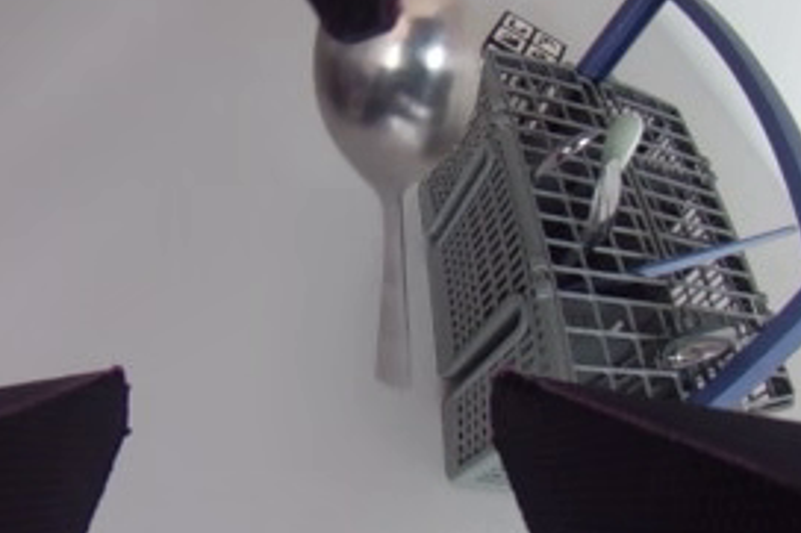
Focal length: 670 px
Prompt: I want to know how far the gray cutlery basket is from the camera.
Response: 0.30 m

